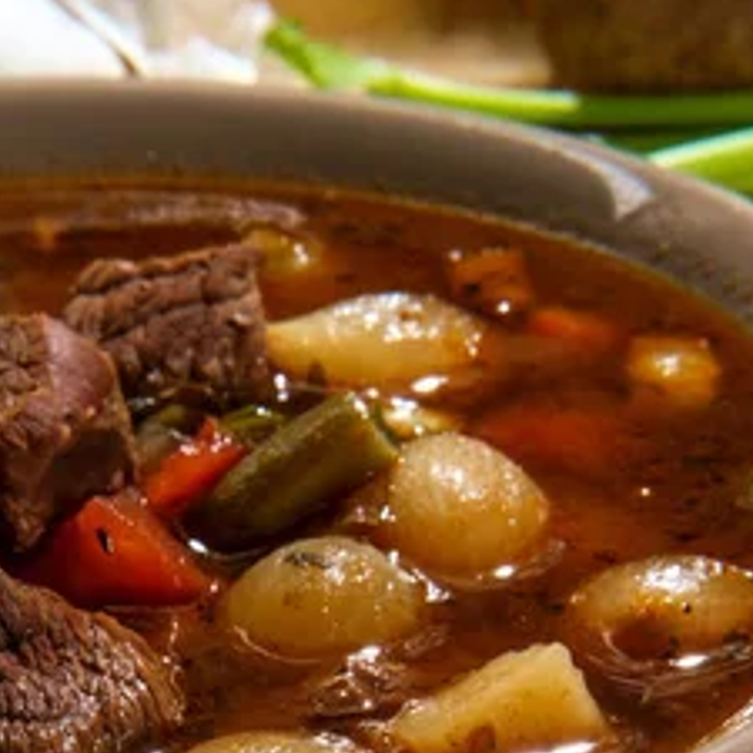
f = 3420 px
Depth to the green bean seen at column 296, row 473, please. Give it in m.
0.313m
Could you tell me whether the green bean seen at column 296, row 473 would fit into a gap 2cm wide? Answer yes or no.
Yes
